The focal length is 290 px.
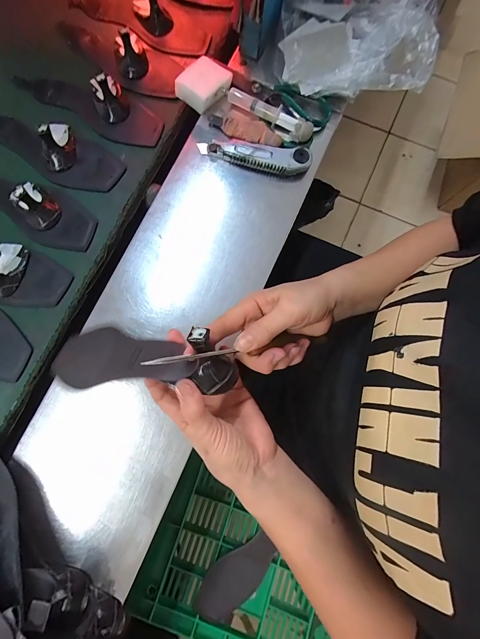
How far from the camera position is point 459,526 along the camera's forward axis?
0.568ft

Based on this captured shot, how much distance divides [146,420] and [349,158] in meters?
1.565

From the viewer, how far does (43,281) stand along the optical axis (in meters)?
0.402

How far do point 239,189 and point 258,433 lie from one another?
12.98 inches

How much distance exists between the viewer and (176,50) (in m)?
0.485

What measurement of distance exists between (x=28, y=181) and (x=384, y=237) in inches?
53.79

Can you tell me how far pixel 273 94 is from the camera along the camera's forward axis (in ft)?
1.480

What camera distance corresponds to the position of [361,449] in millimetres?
231

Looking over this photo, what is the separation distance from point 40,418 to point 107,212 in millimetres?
299

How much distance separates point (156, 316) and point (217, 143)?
267 mm

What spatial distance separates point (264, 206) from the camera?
427mm

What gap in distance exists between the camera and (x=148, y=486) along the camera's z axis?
353 millimetres

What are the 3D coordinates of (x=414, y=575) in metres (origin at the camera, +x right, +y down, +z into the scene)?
(0.103, 0.153, 0.188)

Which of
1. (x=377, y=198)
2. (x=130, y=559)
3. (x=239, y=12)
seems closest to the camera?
(x=130, y=559)

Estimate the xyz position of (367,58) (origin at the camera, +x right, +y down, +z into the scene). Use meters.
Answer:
(0.182, -0.378, 0.425)

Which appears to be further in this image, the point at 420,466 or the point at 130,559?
the point at 130,559

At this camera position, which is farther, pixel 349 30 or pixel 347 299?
pixel 349 30

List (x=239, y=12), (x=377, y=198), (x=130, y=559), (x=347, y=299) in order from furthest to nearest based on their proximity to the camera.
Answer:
(x=377, y=198), (x=239, y=12), (x=130, y=559), (x=347, y=299)

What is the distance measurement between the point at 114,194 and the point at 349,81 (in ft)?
1.259

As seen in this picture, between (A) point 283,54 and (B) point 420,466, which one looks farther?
(A) point 283,54

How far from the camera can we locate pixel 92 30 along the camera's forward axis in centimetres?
48.2

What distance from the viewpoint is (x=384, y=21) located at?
0.429 meters

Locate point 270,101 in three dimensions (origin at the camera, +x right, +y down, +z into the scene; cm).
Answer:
(4.6, -34.3, 45.4)
